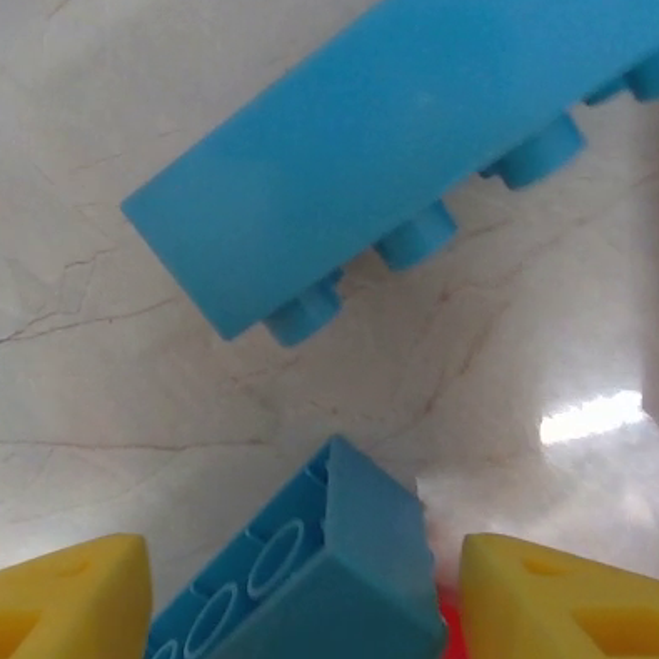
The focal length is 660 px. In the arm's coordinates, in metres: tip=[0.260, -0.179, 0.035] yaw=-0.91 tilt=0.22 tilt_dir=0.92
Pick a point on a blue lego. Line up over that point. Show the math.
Blue lego: pixel (539, 17)
Where the gripper would land: (304, 568)
Error right in the picture ≈ 0.023 m
Error up in the picture ≈ 0.068 m
Picture right, in the arm's axes = (cos(yaw), sin(yaw)) = (cos(-0.91), sin(-0.91)) = (0.614, -0.790)
Picture up, in the arm's axes = (-sin(yaw), cos(yaw)) = (0.790, 0.614)
Move = error right × picture right + error up × picture up = 0.023 × (0.614, -0.790) + 0.068 × (0.790, 0.614) = (0.068, 0.024) m
New position = tip + move = (0.260, -0.179) + (0.068, 0.024) = (0.328, -0.155) m
Length of the move = √(0.068² + 0.024²) = 0.072 m
Lined up before moving (within 0.02 m)? 0.072 ≥ 0.02, so no
